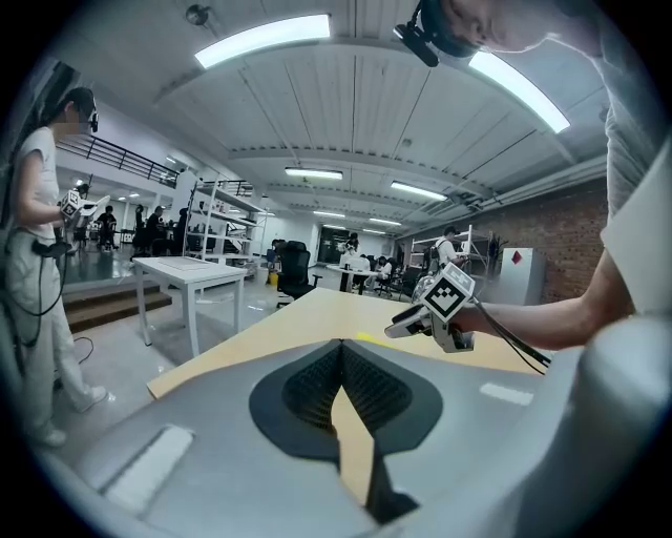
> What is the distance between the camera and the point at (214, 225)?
301.1 cm or so.
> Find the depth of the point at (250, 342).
Close to 35.0 cm.
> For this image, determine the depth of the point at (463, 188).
Close to 240.2 cm.
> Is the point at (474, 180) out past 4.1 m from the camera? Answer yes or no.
no
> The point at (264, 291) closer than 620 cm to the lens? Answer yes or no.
yes
